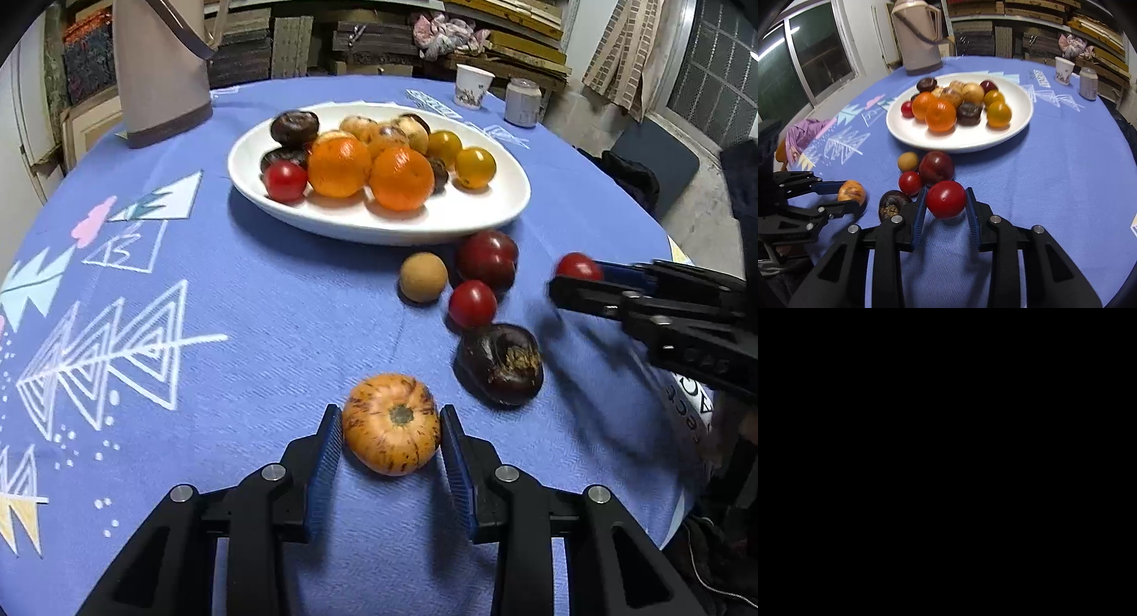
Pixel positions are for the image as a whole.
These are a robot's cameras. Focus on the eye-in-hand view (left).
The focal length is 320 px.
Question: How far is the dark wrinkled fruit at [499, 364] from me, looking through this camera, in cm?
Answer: 14.0

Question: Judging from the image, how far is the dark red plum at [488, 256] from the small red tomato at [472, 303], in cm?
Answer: 3.1

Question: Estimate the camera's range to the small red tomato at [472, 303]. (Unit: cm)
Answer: 16.1

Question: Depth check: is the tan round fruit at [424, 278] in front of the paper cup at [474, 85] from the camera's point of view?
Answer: Yes

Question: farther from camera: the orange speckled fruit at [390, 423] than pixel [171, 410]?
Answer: No

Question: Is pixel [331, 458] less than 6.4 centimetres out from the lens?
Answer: No

